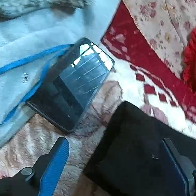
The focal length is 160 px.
### Any idea how wide the dark-screened phone seen at (75, 86) is in centimetres?
7.8

### Can you tell how far the dark-screened phone seen at (75, 86) is from the camera in centimetres?
22.5

